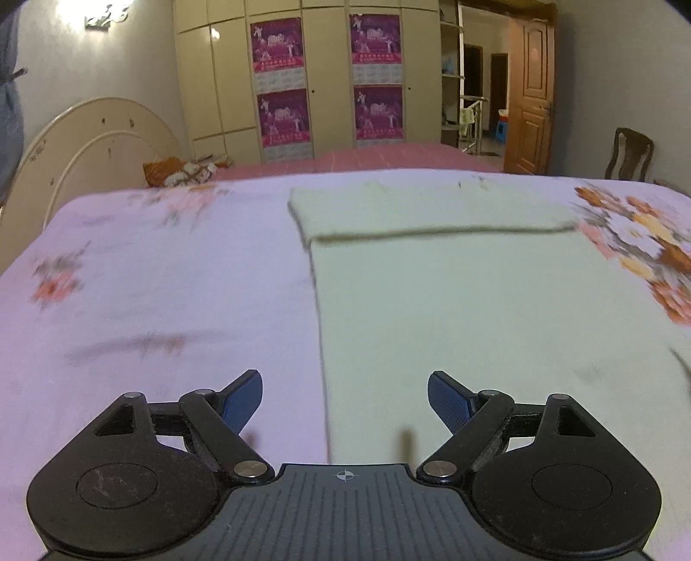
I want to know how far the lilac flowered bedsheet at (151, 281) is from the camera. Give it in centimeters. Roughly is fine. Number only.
32
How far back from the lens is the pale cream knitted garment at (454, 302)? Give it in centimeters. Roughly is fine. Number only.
27
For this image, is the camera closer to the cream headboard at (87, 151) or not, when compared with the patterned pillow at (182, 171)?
Yes.
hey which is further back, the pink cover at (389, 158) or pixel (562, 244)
pink cover at (389, 158)
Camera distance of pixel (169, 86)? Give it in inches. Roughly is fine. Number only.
67
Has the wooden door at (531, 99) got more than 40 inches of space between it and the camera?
Yes.
